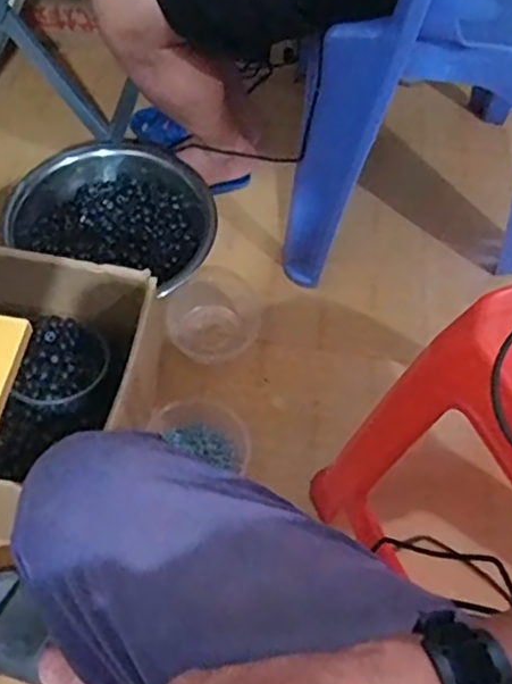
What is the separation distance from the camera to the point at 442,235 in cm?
114.3

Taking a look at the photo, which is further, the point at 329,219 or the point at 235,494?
the point at 329,219

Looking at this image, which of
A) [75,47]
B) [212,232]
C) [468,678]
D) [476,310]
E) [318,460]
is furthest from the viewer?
[75,47]

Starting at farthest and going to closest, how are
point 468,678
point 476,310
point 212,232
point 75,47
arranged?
point 75,47, point 212,232, point 476,310, point 468,678

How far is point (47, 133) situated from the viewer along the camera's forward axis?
46.84 inches

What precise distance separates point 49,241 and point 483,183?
78.0 cm

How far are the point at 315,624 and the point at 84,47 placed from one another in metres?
1.137

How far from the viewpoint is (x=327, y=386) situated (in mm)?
1016

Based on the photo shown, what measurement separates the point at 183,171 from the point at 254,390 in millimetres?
366

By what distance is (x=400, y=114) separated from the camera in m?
1.205

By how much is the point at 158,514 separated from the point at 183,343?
59.7 cm

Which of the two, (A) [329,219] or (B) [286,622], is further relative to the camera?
(A) [329,219]

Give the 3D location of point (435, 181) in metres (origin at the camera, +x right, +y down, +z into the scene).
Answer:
(0.300, -0.270, 1.144)

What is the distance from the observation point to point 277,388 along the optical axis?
1010 millimetres

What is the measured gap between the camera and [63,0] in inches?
46.18

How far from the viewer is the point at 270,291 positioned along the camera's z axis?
3.524 ft

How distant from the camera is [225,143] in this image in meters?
1.042

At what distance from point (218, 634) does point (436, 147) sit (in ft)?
3.430

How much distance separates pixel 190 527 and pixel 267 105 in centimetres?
98.1

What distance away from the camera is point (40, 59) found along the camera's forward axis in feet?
3.195

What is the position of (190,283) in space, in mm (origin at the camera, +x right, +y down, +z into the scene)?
(-101, -91, 1049)

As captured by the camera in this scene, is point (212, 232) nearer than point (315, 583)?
No

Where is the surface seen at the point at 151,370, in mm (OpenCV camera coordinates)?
(-145, 38, 963)
